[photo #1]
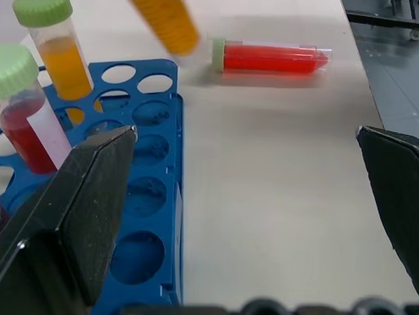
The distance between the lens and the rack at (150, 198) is 7.8 inches.
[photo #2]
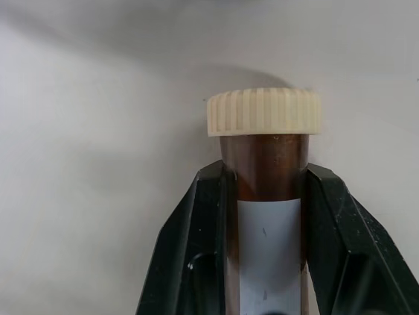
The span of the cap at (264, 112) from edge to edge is 0.5 inches.
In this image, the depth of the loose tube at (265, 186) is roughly 3.1 inches.
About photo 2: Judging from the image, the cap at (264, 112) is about 1.3 inches long.
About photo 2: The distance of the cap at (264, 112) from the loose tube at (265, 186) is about 0.8 inches.
